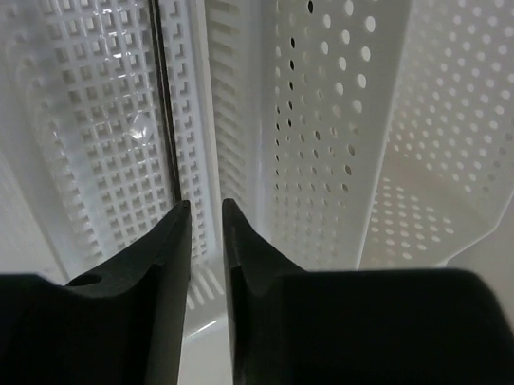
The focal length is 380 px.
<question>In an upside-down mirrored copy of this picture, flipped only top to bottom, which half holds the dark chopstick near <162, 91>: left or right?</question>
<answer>Left.</answer>
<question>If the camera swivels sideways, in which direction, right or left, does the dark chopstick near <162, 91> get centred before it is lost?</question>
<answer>Left.</answer>
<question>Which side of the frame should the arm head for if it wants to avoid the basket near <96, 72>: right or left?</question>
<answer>Right.</answer>
